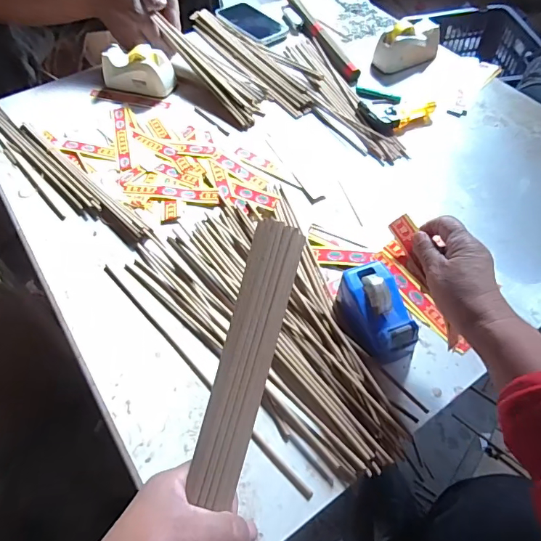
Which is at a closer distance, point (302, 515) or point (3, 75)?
point (302, 515)

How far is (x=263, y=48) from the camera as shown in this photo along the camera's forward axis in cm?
78.7

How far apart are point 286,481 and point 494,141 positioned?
1.899 feet

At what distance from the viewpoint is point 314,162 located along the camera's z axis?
2.105 feet

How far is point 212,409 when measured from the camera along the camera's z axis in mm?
280

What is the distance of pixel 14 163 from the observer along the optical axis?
651 millimetres

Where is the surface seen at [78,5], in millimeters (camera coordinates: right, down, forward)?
(-335, -463, 765)

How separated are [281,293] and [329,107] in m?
0.51

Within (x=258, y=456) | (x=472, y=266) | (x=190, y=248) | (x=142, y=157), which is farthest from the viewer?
(x=142, y=157)

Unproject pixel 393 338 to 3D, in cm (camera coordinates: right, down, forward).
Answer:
(12.3, 6.7, 43.5)

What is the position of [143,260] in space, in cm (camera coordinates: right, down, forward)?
(-15.9, -1.3, 54.9)

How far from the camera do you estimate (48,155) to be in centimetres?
65.6

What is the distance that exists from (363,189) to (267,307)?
0.38 m

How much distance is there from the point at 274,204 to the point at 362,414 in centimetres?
29.3

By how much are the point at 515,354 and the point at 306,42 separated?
0.70 metres

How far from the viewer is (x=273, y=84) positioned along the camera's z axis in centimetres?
74.3

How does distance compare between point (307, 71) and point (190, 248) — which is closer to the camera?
point (190, 248)

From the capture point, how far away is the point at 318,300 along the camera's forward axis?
50.2 cm

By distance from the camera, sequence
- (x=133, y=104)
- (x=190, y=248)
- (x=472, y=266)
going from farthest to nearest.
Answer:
(x=133, y=104) > (x=190, y=248) > (x=472, y=266)

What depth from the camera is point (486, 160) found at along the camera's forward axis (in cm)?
64.5

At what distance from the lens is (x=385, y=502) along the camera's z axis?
741 mm

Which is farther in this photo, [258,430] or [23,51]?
[23,51]

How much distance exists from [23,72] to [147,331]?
650mm
